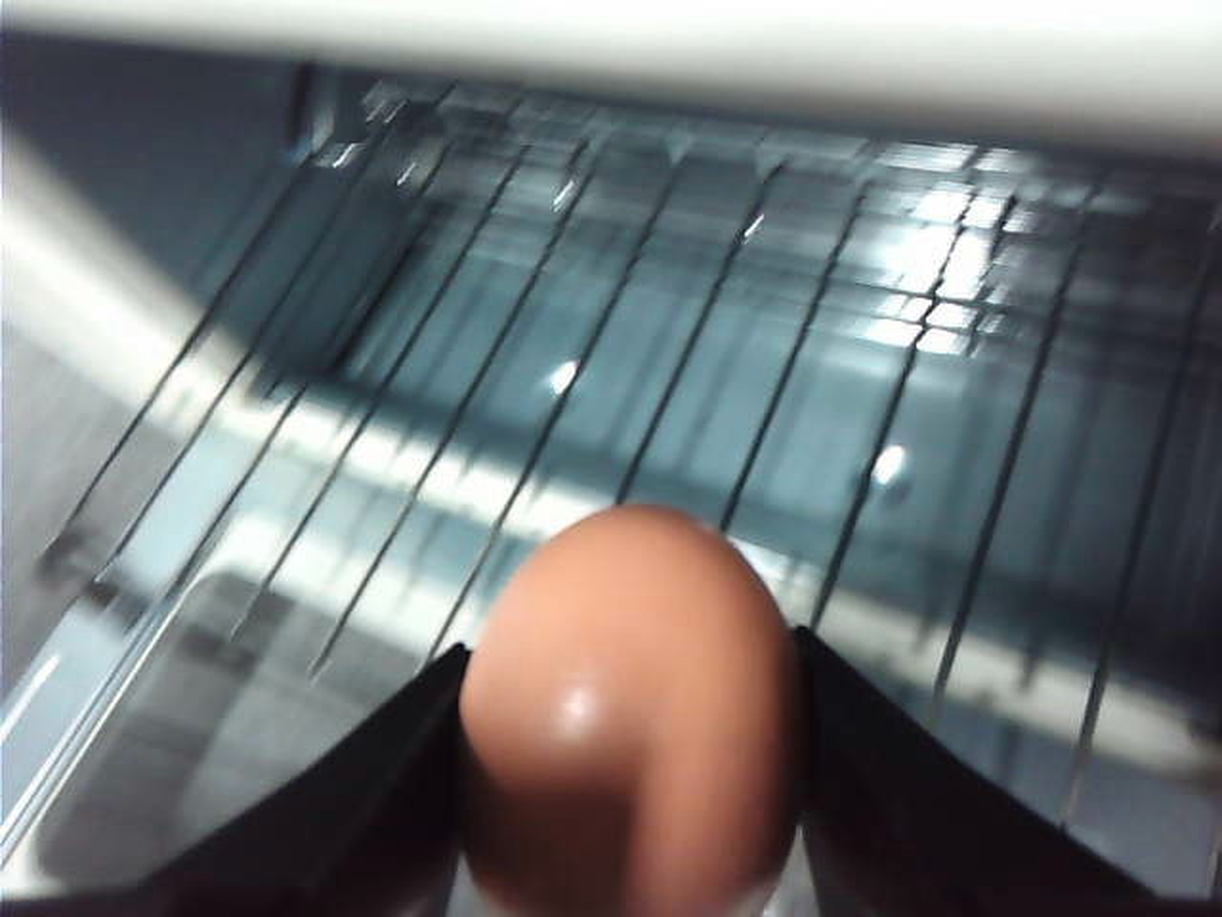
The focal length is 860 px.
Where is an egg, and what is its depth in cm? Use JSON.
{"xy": [631, 715], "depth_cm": 8.8}
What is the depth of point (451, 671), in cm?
10.8
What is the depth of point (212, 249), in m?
0.241
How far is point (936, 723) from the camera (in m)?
0.187
